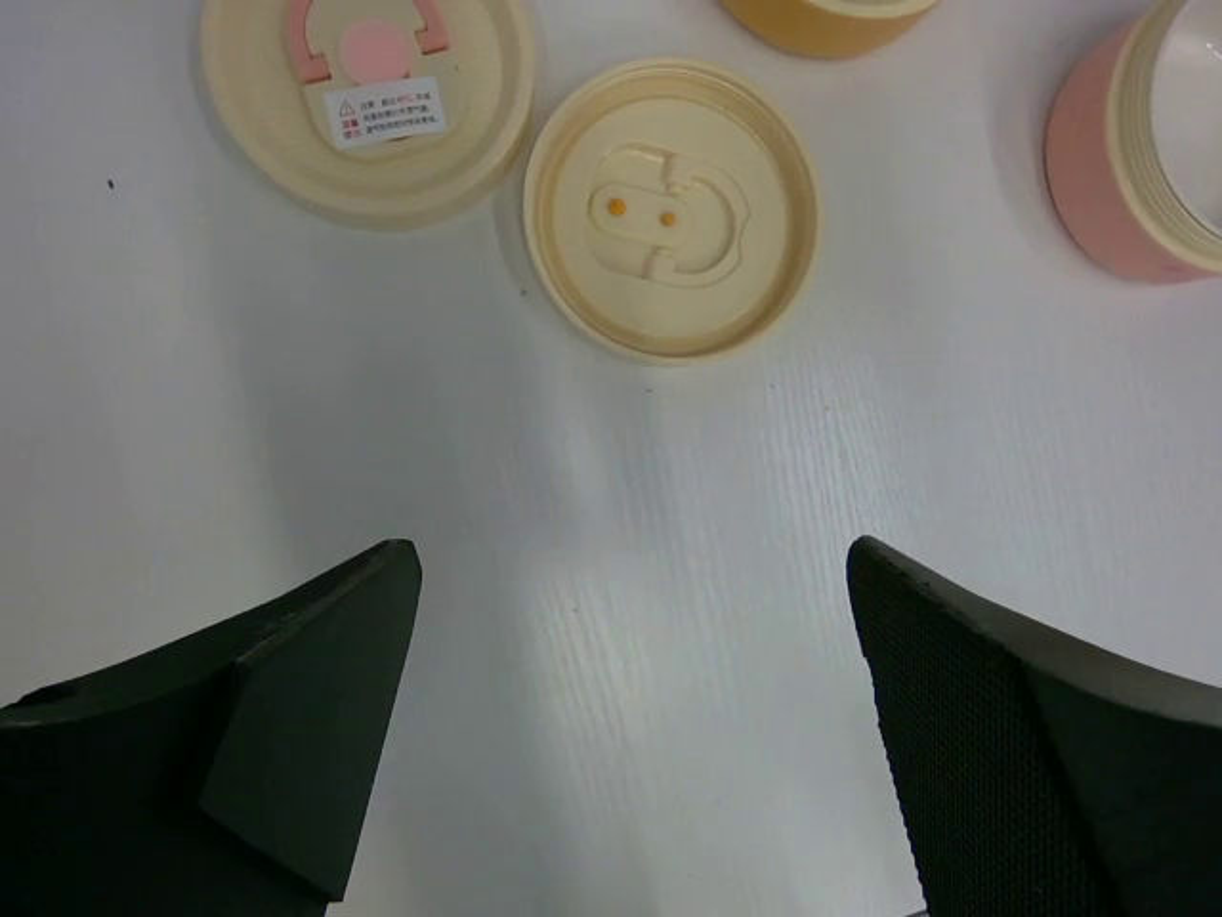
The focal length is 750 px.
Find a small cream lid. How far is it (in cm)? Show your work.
Position in the image: (673, 201)
Edge pixels: (563, 104), (777, 318)
Size in pixels = sqrt((777 - 563)^2 + (318 - 104)^2) = 303 px
Physical size ≈ 11.4 cm
Distance = focal length * physical size / size in pixels = 750 * 11.4 / 303 = 28.2 cm
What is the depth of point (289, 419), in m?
0.278
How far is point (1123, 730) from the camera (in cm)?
6.4
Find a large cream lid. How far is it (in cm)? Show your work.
Position in the image: (291, 65)
Edge pixels: (220, 114), (527, 114)
Size in pixels = 527 - 220 = 307 px
Physical size ≈ 10.6 cm
Distance = focal length * physical size / size in pixels = 750 * 10.6 / 307 = 25.9 cm
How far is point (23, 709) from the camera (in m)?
0.067
